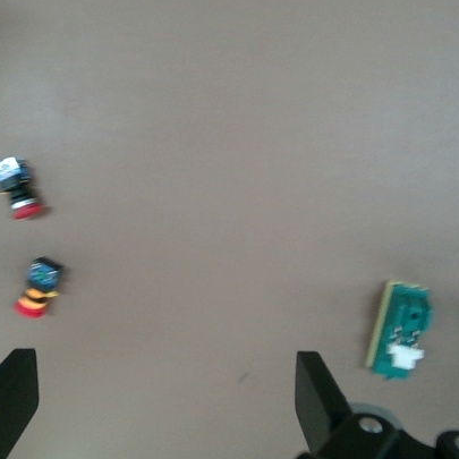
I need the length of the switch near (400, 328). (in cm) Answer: 12.4
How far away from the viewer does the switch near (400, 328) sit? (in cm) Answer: 53.6
